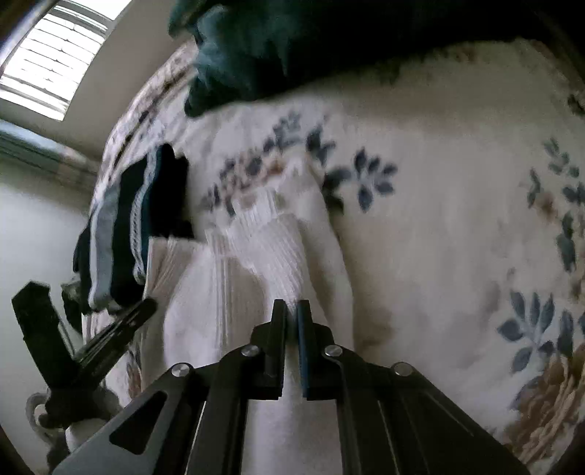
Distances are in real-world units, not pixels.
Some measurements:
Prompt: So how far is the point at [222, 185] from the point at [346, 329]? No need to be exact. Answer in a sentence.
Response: They're about 24 cm apart.

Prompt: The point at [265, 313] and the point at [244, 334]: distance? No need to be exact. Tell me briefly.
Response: Best guess: 2 cm.

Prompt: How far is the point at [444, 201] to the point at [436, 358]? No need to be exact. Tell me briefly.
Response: About 13 cm.

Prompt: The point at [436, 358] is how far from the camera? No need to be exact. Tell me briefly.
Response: Depth: 13 cm.

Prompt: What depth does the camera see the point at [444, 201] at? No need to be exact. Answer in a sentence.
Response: I'd say 15 cm.

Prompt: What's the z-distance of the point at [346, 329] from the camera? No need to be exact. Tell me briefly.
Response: Close to 15 cm.

